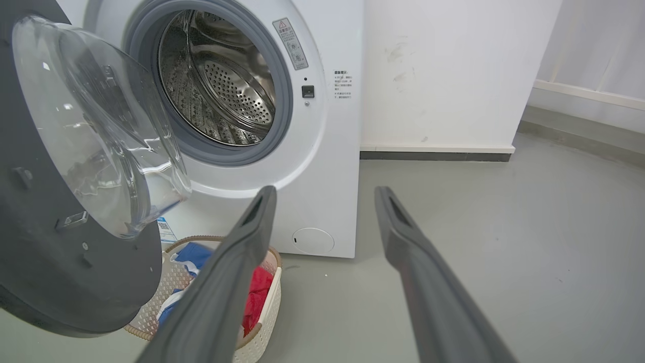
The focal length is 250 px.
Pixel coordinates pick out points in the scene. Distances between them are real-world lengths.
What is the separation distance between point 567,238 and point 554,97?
98.0 cm

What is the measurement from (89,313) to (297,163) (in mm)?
399

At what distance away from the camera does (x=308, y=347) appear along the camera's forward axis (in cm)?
54.0

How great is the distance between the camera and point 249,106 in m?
0.88

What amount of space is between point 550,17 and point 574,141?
0.69 meters

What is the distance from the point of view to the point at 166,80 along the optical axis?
56.9 cm

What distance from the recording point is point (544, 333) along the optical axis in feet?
1.73

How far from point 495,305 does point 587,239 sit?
431 mm

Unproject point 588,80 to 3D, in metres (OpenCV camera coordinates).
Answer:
(1.348, -0.495, 1.177)

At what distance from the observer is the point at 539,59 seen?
852mm

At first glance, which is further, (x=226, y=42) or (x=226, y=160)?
(x=226, y=42)

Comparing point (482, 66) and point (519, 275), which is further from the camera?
point (482, 66)

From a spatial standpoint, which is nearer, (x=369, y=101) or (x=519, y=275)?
(x=519, y=275)

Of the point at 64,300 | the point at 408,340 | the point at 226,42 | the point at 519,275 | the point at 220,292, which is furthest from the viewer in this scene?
the point at 226,42

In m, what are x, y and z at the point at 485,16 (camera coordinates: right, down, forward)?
(0.549, -0.542, 0.806)

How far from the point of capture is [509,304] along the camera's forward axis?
58.7 centimetres

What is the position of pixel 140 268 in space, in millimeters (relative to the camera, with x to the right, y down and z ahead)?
(-193, 97, 264)

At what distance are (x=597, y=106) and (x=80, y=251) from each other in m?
1.98

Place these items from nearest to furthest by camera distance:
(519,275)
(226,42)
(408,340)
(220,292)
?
(220,292), (408,340), (519,275), (226,42)

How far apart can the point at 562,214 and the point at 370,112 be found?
76.6 centimetres

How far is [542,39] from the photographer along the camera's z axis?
818 millimetres

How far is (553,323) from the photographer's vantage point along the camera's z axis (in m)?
0.54

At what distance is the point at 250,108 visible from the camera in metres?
0.89
